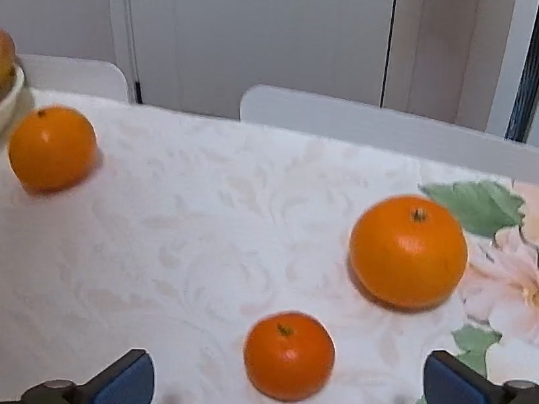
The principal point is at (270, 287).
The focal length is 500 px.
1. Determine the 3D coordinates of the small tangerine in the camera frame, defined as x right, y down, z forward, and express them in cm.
0.2, 4.5, 18.7
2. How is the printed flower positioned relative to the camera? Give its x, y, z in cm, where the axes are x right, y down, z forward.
14.4, 2.5, 25.4
